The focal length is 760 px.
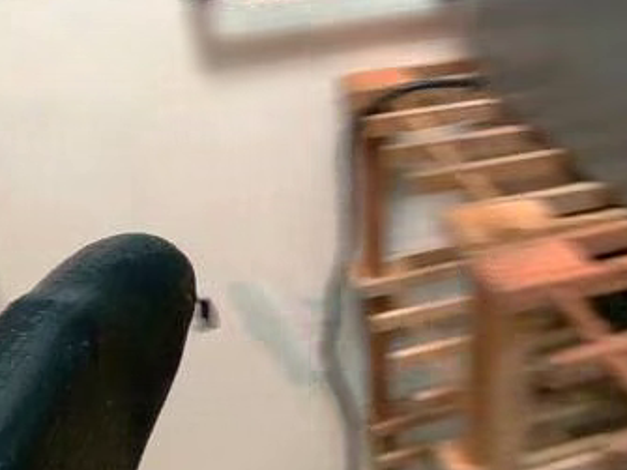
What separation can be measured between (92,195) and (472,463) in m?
0.332

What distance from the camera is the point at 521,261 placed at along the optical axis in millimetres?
354

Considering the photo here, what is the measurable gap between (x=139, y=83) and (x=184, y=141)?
0.055 metres

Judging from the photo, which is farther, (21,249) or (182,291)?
(21,249)

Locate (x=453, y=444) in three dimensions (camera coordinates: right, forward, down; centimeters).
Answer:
(8.5, 45.3, 12.6)

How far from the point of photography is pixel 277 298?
0.668m

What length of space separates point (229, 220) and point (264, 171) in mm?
50

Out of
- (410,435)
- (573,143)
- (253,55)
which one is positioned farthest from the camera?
(410,435)

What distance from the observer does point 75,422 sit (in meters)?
0.071

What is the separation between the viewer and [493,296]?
0.347m

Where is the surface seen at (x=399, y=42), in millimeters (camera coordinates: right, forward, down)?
(66, 565, -146)

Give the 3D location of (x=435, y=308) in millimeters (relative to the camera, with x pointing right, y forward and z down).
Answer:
(105, 638, 62)

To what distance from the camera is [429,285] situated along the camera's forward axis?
673mm

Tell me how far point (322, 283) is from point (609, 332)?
35.5 centimetres

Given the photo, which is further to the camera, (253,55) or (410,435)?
(410,435)

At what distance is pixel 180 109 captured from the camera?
55.4 cm

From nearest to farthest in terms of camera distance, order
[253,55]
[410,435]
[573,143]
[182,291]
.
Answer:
[182,291]
[573,143]
[253,55]
[410,435]

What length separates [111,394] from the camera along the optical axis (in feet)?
0.255

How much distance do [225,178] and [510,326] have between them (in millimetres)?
298

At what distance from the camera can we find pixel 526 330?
1.169ft

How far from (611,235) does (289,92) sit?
28.2cm

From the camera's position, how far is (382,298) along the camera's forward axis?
670 millimetres
